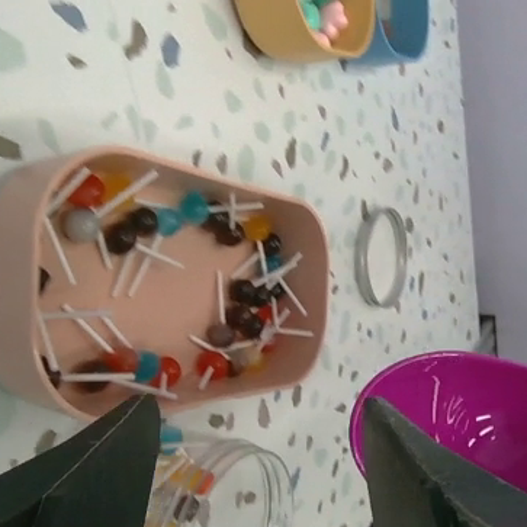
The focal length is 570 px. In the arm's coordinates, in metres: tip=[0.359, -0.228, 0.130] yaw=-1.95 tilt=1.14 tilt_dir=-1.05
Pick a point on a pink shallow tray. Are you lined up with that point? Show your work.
Pink shallow tray: at (172, 307)
Going straight down, the gripper lands at: (13, 364)
Gap right in the image ≈ 0.080 m
Gap up in the image ≈ 0.020 m
Image right, in the arm's axes = (cos(yaw), sin(yaw)) = (cos(-1.95), sin(-1.95)) = (-0.370, -0.929)
Image up, in the arm's axes = (-sin(yaw), cos(yaw)) = (0.929, -0.370)
Move = gap right × image right + gap up × image up = 0.080 × (-0.370, -0.929) + 0.020 × (0.929, -0.370) = (-0.011, -0.082) m
New position = tip + move = (0.359, -0.228) + (-0.011, -0.082) = (0.348, -0.310) m
Length of the move = √((-0.011)² + (-0.082)²) = 0.083 m
Lined up (within 0.02 m)? 0.083 ≥ 0.02, so no
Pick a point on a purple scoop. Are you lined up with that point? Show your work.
Purple scoop: at (514, 417)
Going straight down, the gripper lands at: (13, 364)
Gap right in the image ≈ 0.124 m
Gap up in the image ≈ -0.023 m
Image right, in the arm's axes = (cos(yaw), sin(yaw)) = (cos(-1.95), sin(-1.95)) = (-0.370, -0.929)
Image up, in the arm's axes = (-sin(yaw), cos(yaw)) = (0.929, -0.370)
Move = gap right × image right + gap up × image up = 0.124 × (-0.370, -0.929) + (-0.023) × (0.929, -0.370) = (-0.067, -0.107) m
New position = tip + move = (0.359, -0.228) + (-0.067, -0.107) = (0.292, -0.335) m
Length of the move = √((-0.067)² + (-0.107)²) = 0.126 m
Lined up (within 0.02 m)? 0.126 ≥ 0.02, so no
